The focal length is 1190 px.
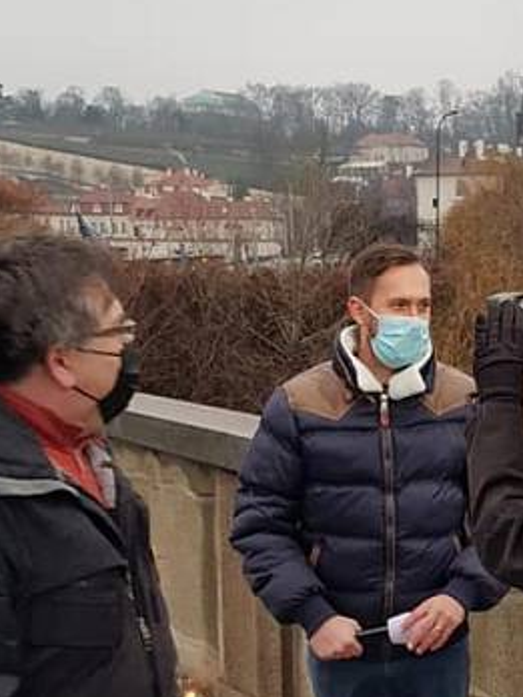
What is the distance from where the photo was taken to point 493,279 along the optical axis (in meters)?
29.4

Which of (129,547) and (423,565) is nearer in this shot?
(129,547)

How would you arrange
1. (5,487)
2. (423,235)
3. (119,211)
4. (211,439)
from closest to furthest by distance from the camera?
(5,487) < (211,439) < (423,235) < (119,211)

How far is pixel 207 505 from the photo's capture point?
197 inches

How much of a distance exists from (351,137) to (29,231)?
75.0 meters

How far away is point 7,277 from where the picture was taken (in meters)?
1.94

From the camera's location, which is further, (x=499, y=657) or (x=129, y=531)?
(x=499, y=657)

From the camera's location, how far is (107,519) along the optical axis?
199 cm

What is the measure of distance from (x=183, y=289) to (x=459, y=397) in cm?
2907

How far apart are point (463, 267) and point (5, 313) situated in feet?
97.5

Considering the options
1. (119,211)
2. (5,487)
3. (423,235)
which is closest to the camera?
(5,487)

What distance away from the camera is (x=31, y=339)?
75.9 inches

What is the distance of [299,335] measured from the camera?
31517mm

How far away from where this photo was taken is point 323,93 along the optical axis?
264 ft

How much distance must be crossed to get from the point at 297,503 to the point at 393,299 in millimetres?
603

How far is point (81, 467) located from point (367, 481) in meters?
1.18

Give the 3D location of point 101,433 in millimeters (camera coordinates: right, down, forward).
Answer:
(-285, 155, 2178)

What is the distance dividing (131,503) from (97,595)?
275 millimetres

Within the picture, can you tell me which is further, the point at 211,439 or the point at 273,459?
the point at 211,439

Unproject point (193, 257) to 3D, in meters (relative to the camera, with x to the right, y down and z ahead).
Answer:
(-1.91, -2.59, 35.05)

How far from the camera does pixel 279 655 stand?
183 inches

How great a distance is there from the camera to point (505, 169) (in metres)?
31.5

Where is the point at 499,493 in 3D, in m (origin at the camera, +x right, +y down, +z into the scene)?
(0.42, 0.26, 2.08)
